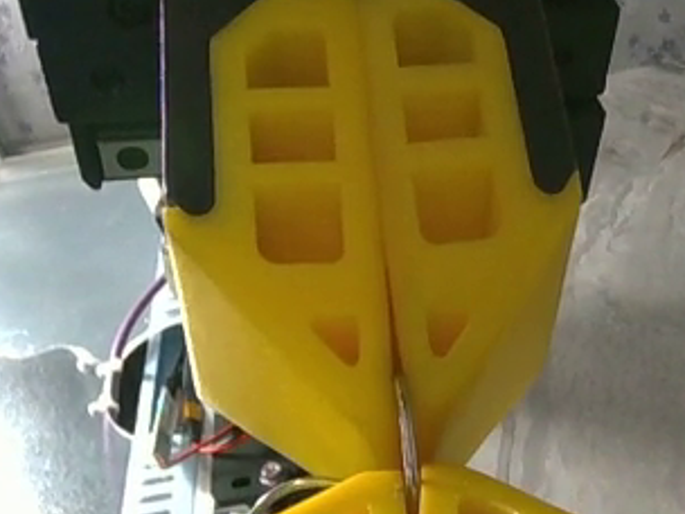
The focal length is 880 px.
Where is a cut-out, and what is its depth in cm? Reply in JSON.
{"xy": [296, 217], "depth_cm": 10.6}
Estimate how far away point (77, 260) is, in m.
0.635
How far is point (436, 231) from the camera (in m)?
0.111
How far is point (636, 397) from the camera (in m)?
0.478
